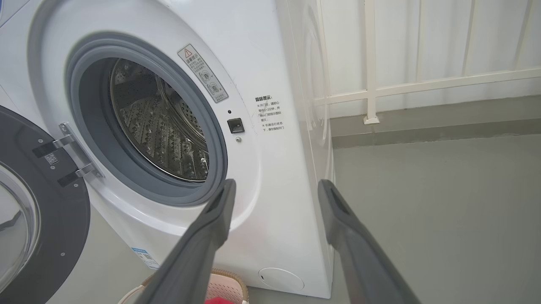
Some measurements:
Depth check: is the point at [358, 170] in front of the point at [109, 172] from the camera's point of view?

no

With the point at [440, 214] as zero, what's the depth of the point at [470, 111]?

It's 28.4 cm deeper.

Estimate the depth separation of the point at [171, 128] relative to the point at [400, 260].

About 14.8 cm further away.

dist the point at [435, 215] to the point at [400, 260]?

I get 18.9 cm.

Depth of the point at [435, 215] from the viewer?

It's 55.7 cm away.

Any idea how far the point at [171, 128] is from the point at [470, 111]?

The distance is about 117.0 cm.

